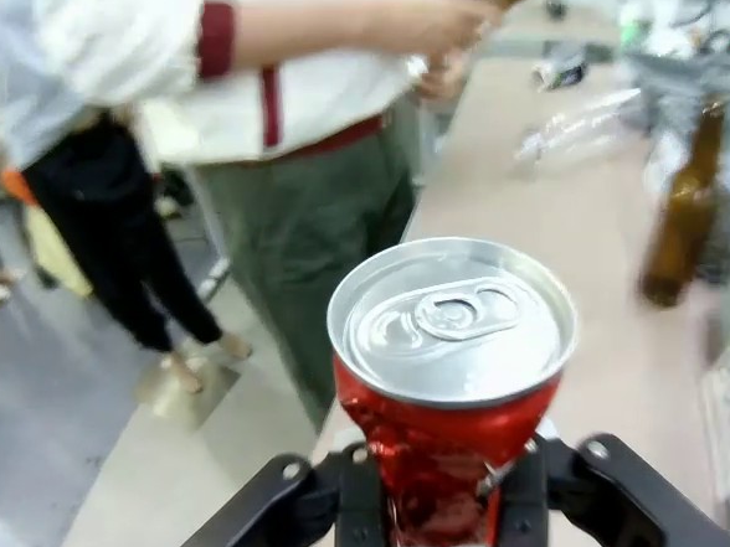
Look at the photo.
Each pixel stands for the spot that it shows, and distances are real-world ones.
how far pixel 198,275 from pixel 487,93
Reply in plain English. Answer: 62.1 inches or so.
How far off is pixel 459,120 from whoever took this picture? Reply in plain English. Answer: The camera is 27.8 inches from pixel 459,120.
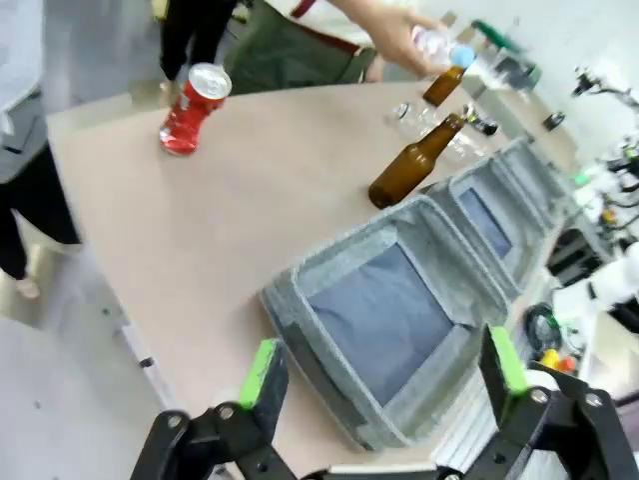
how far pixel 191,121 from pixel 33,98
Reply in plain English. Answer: 17.3 inches or so.
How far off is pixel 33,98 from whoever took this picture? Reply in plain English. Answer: The camera is 20.0 inches from pixel 33,98.
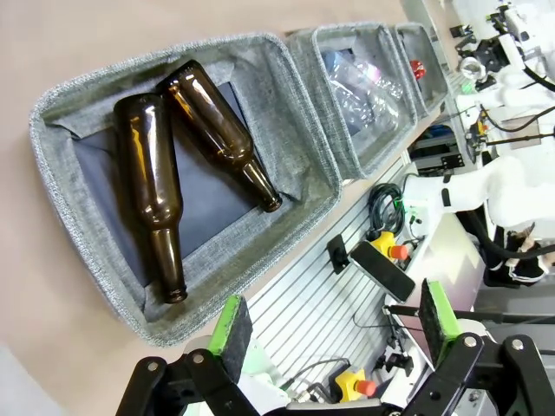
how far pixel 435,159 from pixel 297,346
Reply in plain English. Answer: 67.6 inches or so.
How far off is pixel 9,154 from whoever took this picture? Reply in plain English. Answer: The camera is 8.3 inches from pixel 9,154.
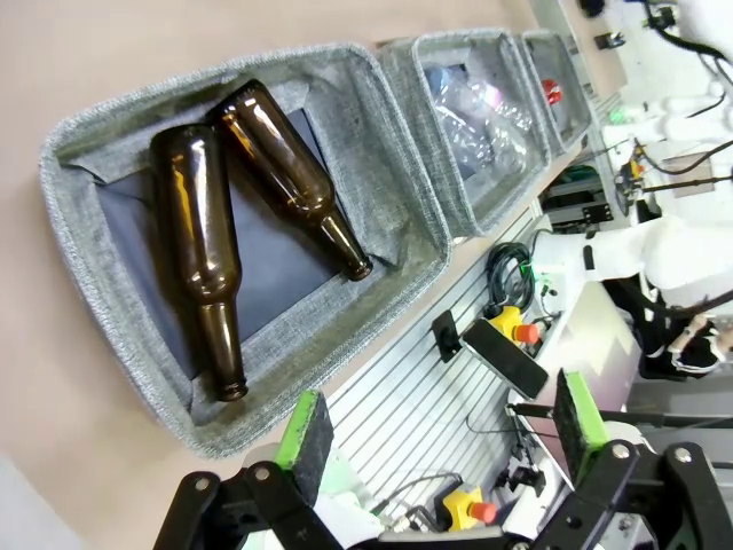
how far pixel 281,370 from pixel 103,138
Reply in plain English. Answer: 8.7 inches or so.
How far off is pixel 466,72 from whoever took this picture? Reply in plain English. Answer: The camera is 22.1 inches from pixel 466,72.
